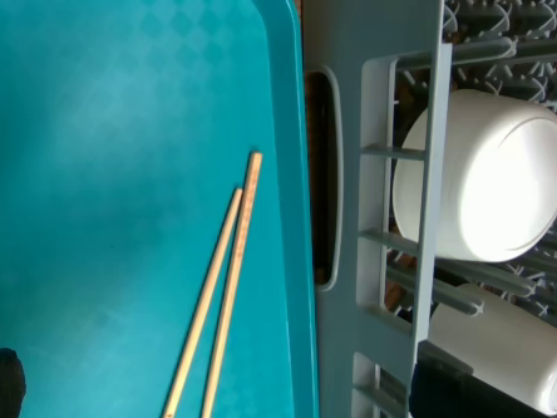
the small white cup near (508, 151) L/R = Right.
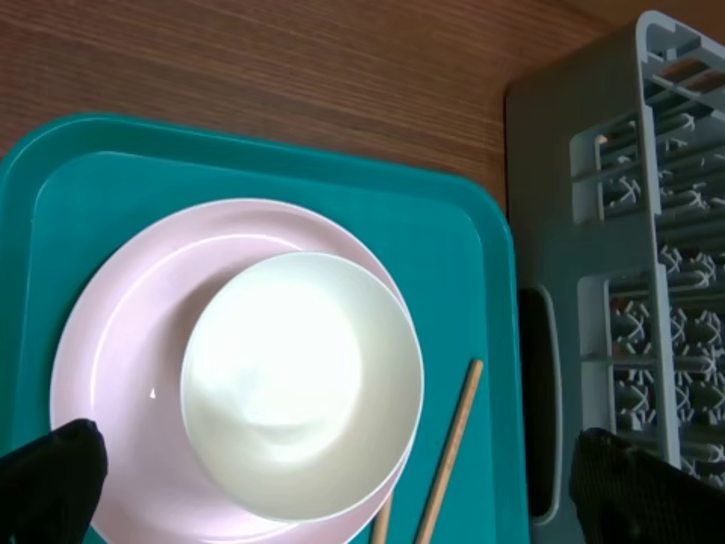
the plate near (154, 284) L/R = Left.
